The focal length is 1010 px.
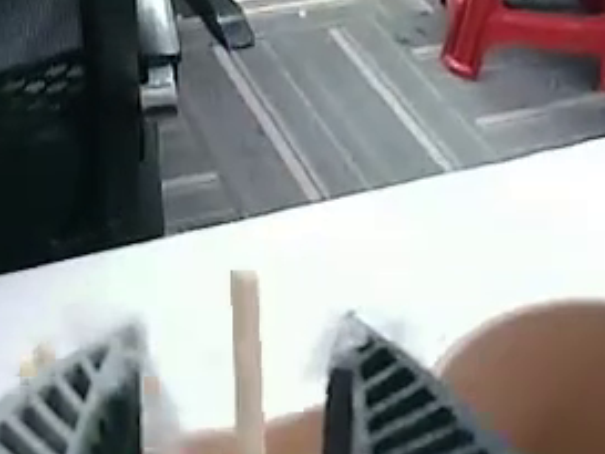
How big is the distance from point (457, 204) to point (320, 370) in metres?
0.108

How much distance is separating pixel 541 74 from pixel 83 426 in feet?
5.380

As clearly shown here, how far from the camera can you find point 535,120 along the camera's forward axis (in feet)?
5.217

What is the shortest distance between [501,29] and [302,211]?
128.7cm

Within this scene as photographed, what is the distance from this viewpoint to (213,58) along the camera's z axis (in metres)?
1.609

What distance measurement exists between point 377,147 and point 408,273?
1.104 metres

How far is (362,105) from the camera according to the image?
1570 millimetres

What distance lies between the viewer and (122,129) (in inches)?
25.67

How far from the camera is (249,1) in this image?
5.658ft

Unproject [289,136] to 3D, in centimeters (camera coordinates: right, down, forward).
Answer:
(-1.9, -13.5, 150.2)

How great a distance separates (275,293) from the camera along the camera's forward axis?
1.315 feet

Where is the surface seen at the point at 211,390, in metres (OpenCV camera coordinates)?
(-0.033, 0.059, 0.368)

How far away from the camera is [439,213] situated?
1.439ft

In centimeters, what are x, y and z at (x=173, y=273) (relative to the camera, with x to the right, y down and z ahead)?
(-5.1, 1.9, 40.1)

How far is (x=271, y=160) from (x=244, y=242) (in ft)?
3.455

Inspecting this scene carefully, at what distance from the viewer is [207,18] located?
1.674 metres

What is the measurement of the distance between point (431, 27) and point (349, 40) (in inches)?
5.88

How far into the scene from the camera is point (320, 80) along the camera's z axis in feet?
5.259
